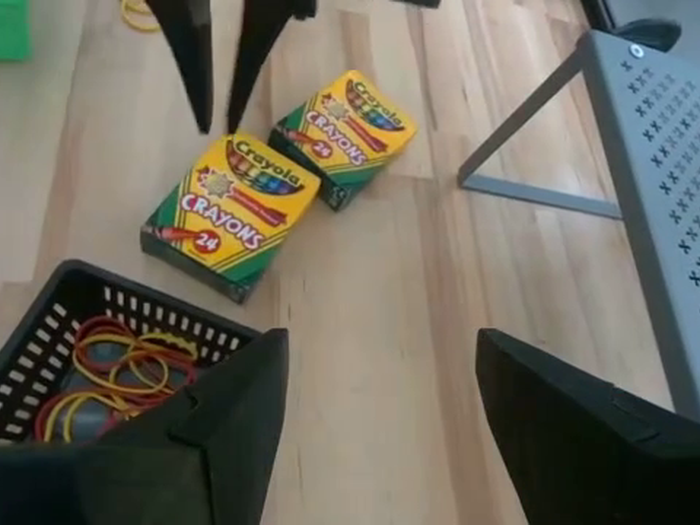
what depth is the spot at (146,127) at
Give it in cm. 33.2 centimetres from the camera.
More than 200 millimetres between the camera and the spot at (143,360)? Yes
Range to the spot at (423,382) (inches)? It's about 12.7 inches away.
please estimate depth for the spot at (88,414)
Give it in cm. 25.1 centimetres, roughly.
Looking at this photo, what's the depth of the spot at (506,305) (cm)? Somewhere near 37.1 centimetres.
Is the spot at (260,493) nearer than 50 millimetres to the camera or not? No
